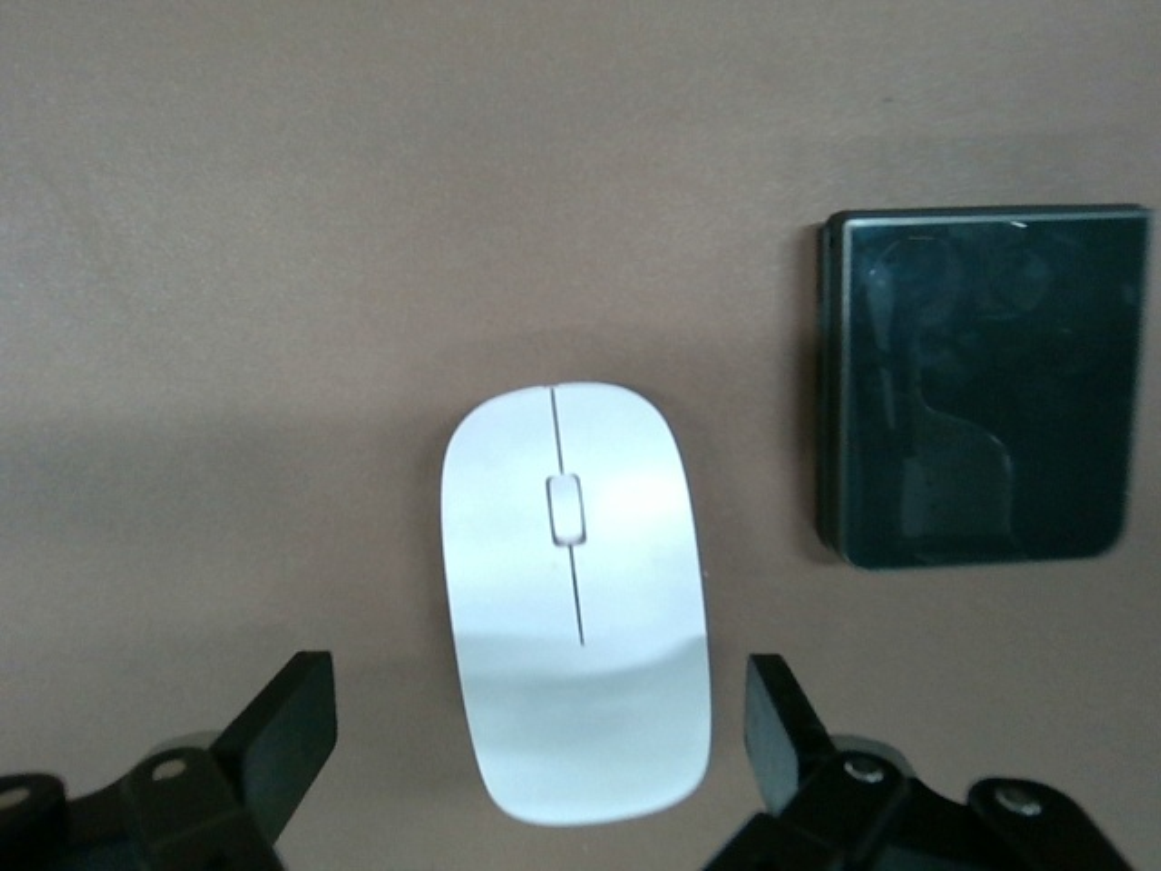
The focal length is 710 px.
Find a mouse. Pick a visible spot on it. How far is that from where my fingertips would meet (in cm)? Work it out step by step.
Where the fingertips would meet: at (542, 709), depth ≈ 16.4 cm
Mouse: at (566, 507), depth ≈ 15.1 cm
Forward = object depth - fingertip depth = 15.1 - 16.4 = -1.3 cm
Right of the fingertips ≈ 0.6 cm
Down from the fingertips ≈ -4.9 cm
Total distance = sqrt(forward^2 + right^2 + down^2) = sqrt((-1.3)^2 + 0.6^2 + (-4.9)^2) = 5.1 cm
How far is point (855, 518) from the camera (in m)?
0.165
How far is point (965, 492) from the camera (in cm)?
16.5
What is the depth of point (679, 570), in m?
0.152
